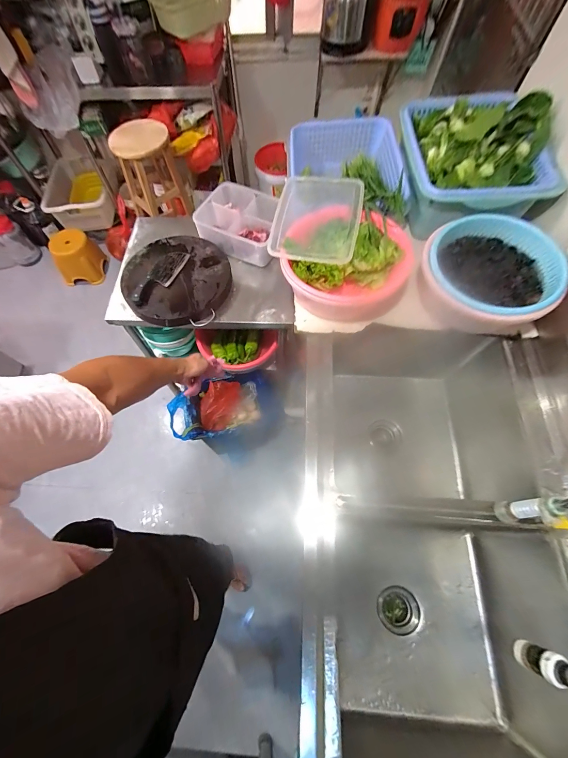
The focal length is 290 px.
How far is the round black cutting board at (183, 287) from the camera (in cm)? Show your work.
Opposite edges: (120, 281), (232, 281)
Real size ~ 36.5 cm
Size in the image = 232 - 120 = 112 px
Depth = focal length * real size / size in the image = 290 * 36.5 / 112 = 94.5 cm
